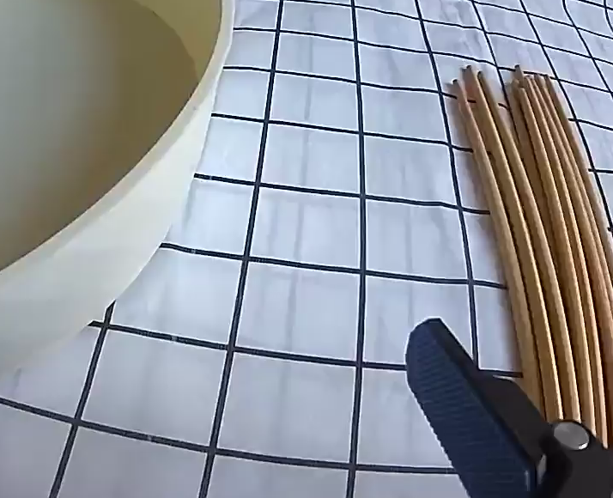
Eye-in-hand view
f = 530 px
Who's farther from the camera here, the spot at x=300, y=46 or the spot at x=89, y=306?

Between the spot at x=300, y=46 and the spot at x=89, y=306, the greater distance from the camera belongs to the spot at x=300, y=46.

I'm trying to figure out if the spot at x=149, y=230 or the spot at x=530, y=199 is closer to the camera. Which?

Of the spot at x=530, y=199 and the spot at x=149, y=230, the one nearer the lens is the spot at x=149, y=230.

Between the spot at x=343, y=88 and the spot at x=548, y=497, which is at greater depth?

Between the spot at x=343, y=88 and the spot at x=548, y=497, the greater distance from the camera belongs to the spot at x=343, y=88.

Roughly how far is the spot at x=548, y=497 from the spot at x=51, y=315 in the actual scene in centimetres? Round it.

The vector from the spot at x=548, y=497 to the spot at x=51, y=315 has a length of 12 cm.

